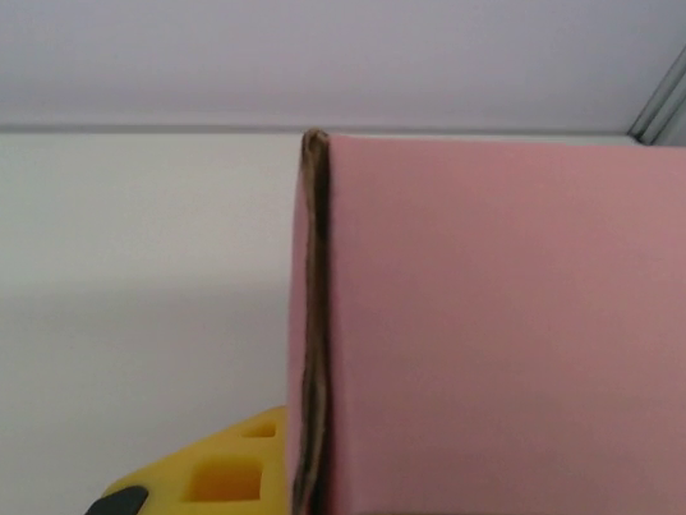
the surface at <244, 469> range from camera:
71 millimetres
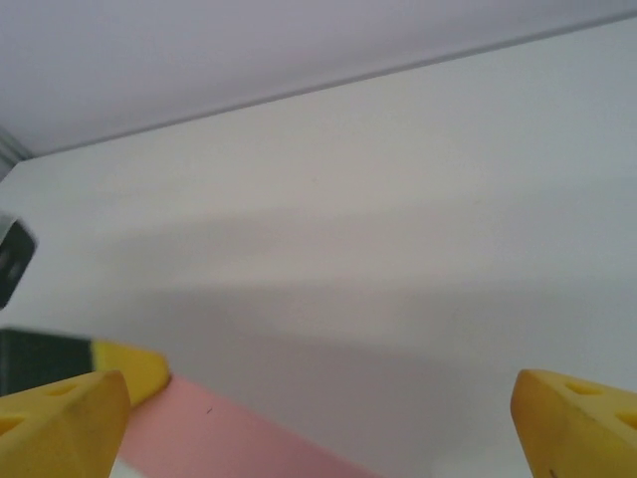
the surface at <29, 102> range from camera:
637 millimetres
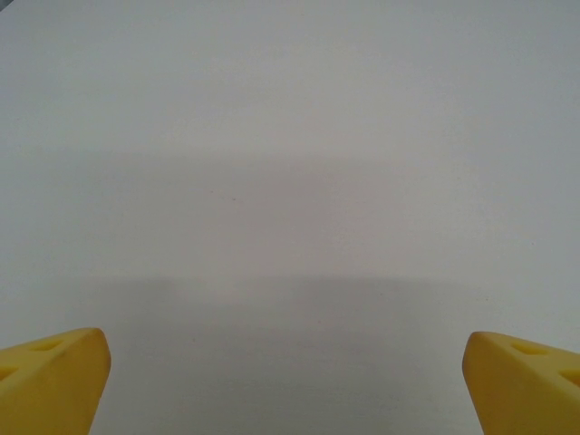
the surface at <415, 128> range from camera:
224 millimetres
